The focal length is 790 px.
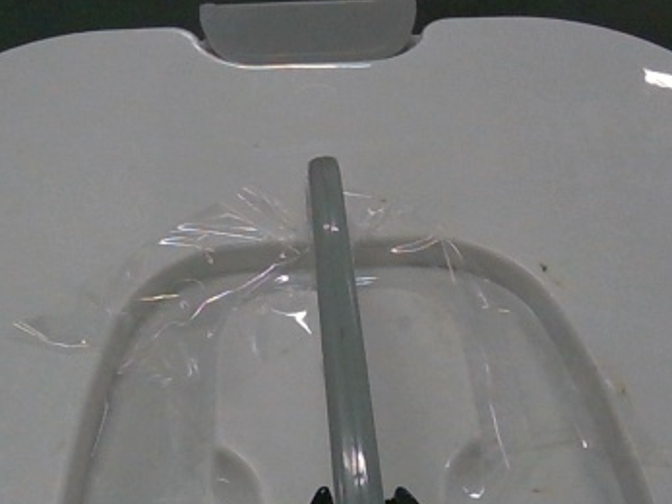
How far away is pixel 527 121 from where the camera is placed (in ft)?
0.67

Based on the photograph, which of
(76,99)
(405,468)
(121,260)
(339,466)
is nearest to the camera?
(339,466)

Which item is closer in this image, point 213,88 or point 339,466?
point 339,466

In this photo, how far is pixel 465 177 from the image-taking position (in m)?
0.19

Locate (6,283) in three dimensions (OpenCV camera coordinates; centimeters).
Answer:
(-7.0, 0.7, 16.4)

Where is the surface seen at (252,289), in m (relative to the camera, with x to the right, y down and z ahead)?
(-0.018, 0.008, 0.165)

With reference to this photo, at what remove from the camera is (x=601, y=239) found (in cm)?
17.3

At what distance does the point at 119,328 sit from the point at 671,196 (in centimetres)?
12.6

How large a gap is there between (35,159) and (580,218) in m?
0.13

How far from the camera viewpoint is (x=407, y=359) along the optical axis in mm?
152

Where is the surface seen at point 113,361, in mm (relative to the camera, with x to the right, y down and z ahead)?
(-44, 22, 151)

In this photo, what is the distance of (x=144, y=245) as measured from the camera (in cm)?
17.2

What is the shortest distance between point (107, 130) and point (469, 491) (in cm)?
12.8

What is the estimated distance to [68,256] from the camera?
0.17 meters

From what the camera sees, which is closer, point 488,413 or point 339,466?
point 339,466

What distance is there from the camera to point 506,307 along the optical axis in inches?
6.36

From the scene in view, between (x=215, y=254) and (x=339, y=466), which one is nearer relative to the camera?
(x=339, y=466)

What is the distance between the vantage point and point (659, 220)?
0.584 feet

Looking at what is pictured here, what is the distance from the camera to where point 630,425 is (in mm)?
138

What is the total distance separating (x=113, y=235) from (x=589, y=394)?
10.5cm

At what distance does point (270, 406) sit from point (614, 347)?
0.07 m

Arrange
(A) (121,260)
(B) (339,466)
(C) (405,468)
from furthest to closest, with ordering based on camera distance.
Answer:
(A) (121,260) → (C) (405,468) → (B) (339,466)

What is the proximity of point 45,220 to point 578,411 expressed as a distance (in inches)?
4.80
